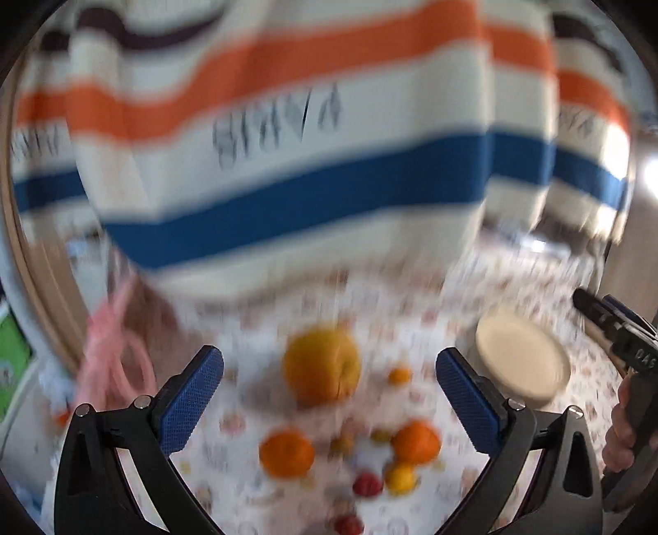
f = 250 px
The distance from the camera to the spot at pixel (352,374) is 0.243m.
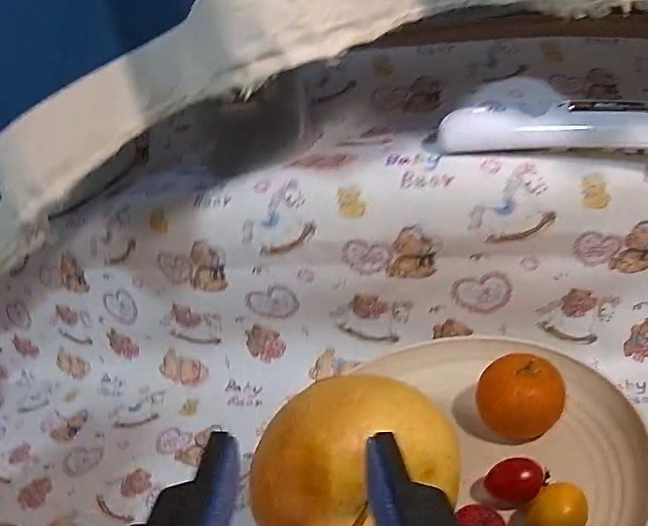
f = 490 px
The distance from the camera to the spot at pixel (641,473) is 0.181m.
